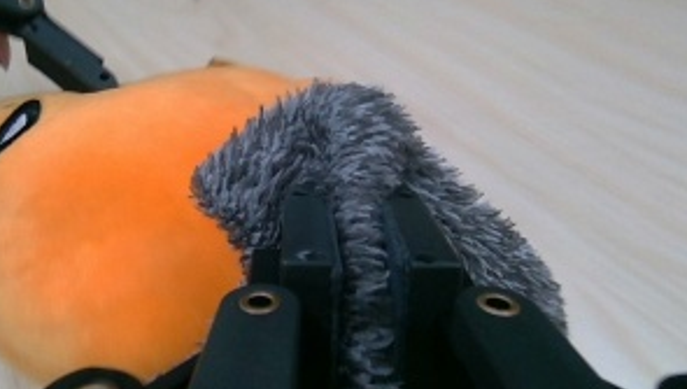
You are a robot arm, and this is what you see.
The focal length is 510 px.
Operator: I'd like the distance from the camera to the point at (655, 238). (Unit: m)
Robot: 0.230 m
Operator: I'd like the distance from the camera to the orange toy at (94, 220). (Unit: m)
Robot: 0.115 m
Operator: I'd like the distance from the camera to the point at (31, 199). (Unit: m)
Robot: 0.128 m
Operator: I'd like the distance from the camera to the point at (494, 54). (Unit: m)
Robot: 0.318 m
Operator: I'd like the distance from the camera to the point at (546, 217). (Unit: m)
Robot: 0.237 m
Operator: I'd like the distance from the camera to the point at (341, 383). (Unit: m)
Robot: 0.079 m
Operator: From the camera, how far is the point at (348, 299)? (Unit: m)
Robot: 0.084 m
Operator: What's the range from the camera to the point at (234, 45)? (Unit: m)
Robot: 0.329 m
